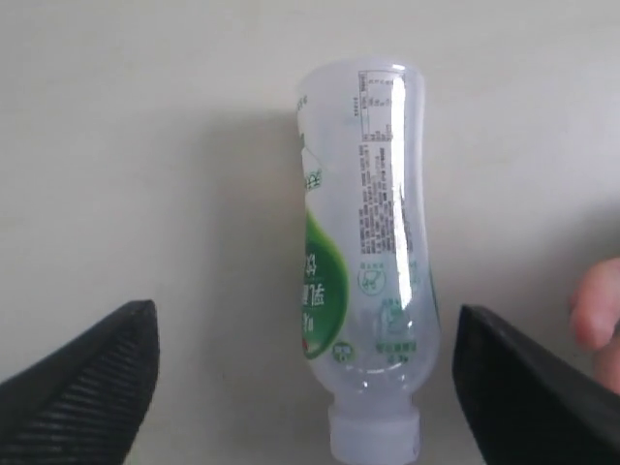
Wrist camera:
the bottle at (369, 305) lateral offset from jaws = Right 23mm.
fingertip approach offset of the bottle = 66mm.
